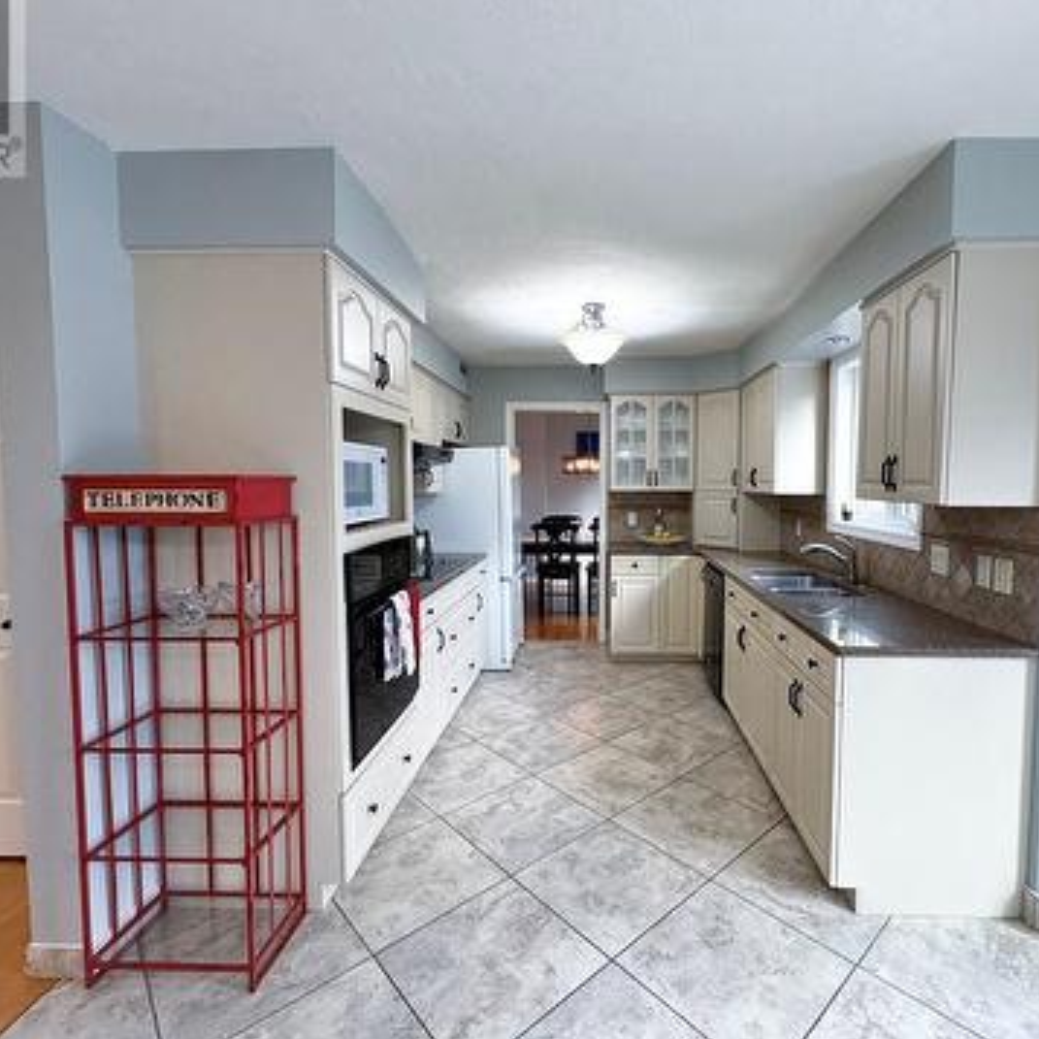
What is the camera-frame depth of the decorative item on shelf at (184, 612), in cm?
170.0
